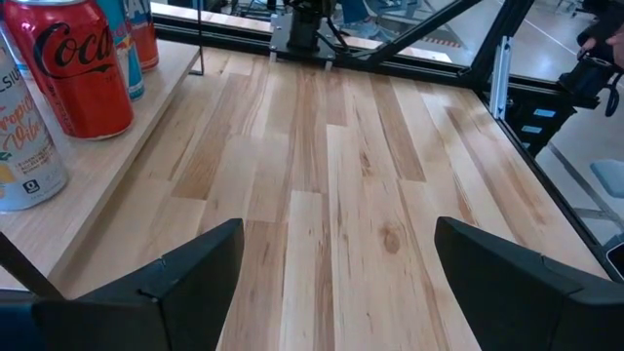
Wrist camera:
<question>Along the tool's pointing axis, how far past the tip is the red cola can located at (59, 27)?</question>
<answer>I'd say 0.16 m.</answer>
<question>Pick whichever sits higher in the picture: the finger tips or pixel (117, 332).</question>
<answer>The finger tips are higher in the picture.</answer>
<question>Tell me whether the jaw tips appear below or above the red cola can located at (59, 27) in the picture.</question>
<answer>In the picture, the jaw tips are below the red cola can located at (59, 27).</answer>
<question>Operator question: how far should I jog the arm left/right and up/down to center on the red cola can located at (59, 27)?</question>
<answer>Roughly 0.20 m to the left and 0.08 m up.</answer>
